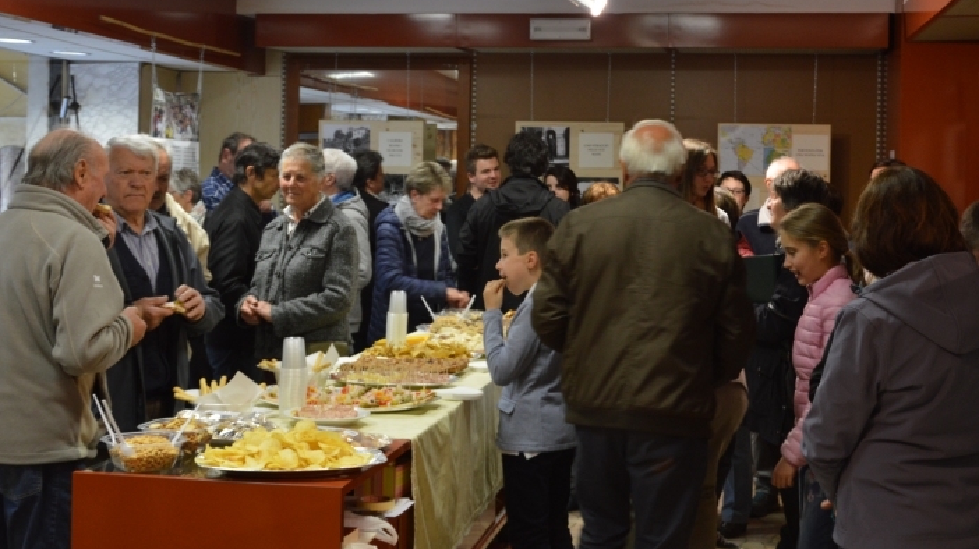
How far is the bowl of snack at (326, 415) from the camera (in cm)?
361.5
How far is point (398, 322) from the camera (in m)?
5.020
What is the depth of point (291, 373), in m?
3.727
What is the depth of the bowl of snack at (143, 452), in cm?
303.9
